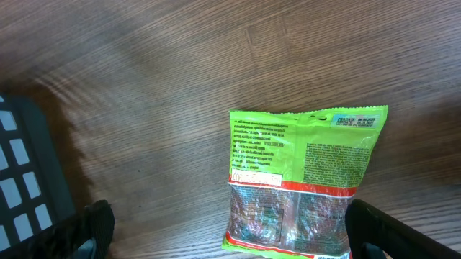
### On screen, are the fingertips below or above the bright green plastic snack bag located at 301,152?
below

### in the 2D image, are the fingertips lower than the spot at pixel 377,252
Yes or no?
no

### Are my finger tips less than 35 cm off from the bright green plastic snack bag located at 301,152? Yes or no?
yes

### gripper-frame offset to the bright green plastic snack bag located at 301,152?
right 6.7 cm, down 4.4 cm, forward 11.8 cm

